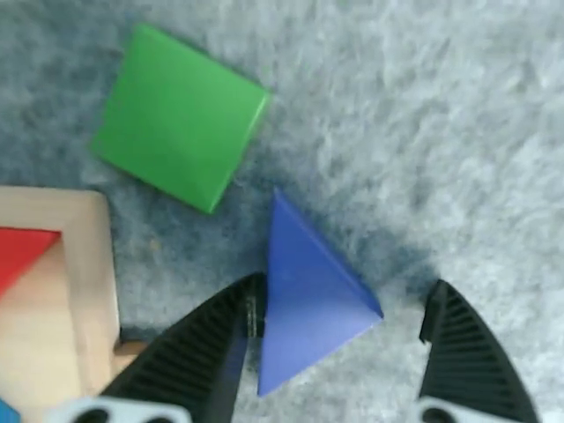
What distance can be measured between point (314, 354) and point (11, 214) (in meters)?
0.093

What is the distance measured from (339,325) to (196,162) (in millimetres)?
59

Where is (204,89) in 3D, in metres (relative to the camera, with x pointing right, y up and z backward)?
(-0.021, 0.030, -0.096)

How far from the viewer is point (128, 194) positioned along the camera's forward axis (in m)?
0.115

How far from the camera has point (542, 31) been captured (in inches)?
3.82

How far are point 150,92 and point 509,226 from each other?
0.102 metres

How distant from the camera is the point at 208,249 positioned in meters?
0.118

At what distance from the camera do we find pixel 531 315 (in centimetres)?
11.9

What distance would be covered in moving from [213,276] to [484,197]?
8.1cm

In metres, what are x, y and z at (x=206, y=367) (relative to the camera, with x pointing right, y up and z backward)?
(-0.019, -0.034, -0.086)

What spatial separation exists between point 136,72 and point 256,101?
0.029m

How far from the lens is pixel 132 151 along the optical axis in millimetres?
101

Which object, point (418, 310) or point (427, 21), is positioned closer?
point (427, 21)

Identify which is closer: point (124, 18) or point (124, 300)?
point (124, 18)

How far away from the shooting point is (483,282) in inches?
4.61

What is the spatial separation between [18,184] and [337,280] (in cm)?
9.6

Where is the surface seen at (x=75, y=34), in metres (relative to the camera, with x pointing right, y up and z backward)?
(-0.056, 0.046, -0.103)

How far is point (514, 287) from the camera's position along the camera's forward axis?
0.384 feet

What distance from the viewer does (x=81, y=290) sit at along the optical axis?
0.378 ft

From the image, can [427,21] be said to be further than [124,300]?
No

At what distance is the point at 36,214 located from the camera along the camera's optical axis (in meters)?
0.109
